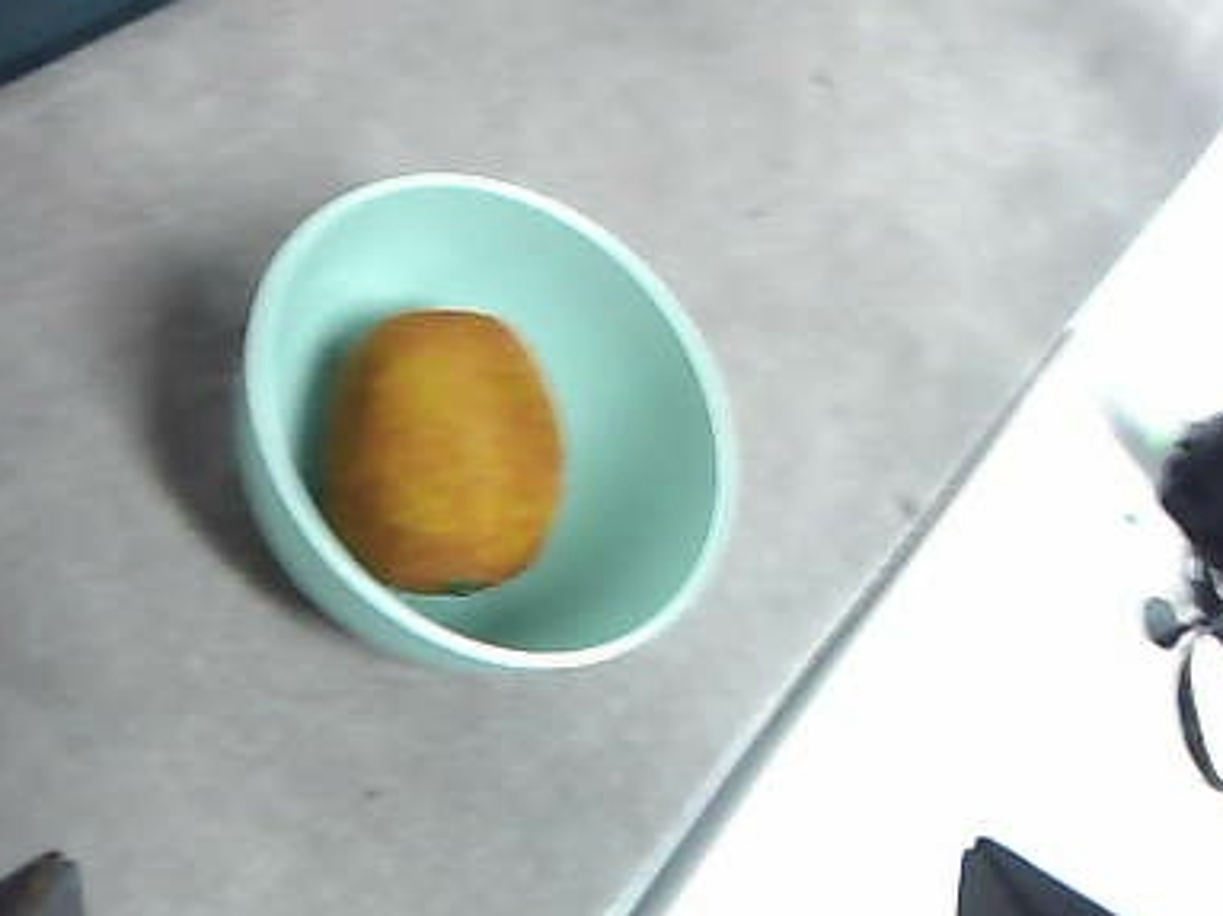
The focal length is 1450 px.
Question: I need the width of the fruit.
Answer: The fruit: about 2.2 in.

